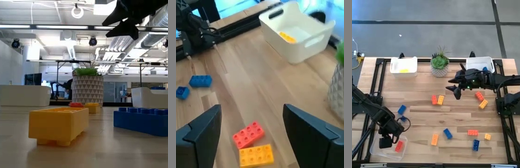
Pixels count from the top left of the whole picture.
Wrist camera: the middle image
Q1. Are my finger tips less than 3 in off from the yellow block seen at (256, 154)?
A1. no

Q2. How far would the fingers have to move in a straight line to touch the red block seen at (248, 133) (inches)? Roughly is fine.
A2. ~9 in

